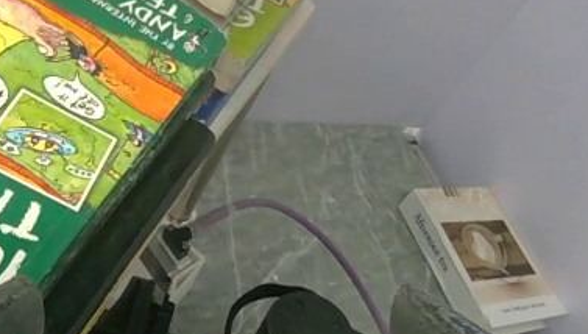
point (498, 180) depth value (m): 1.036
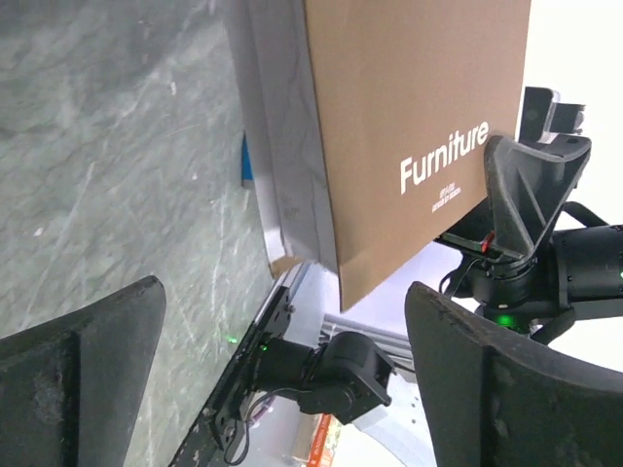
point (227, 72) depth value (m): 0.334
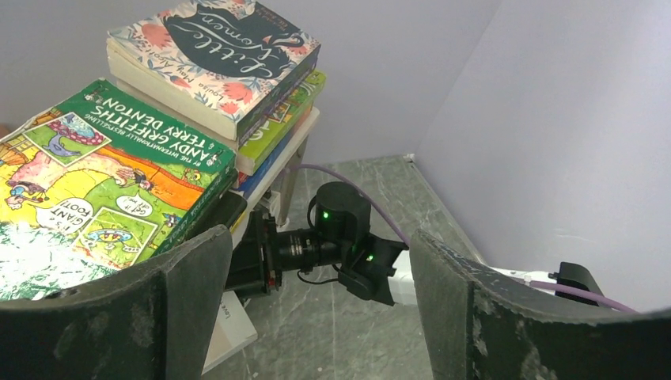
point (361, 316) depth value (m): 0.693
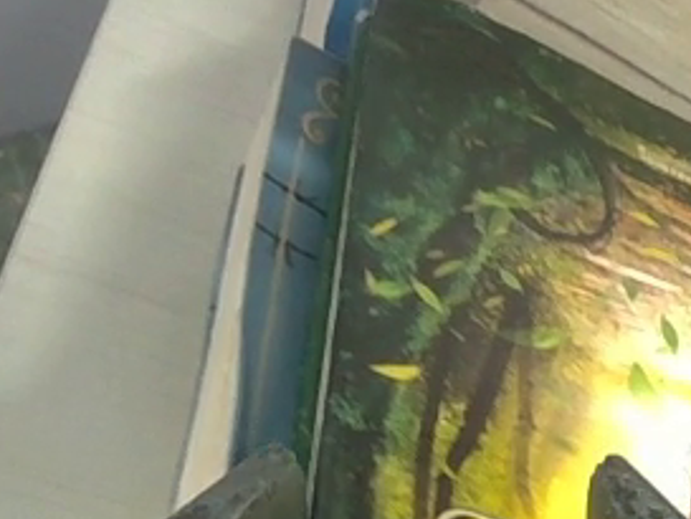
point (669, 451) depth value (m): 0.178
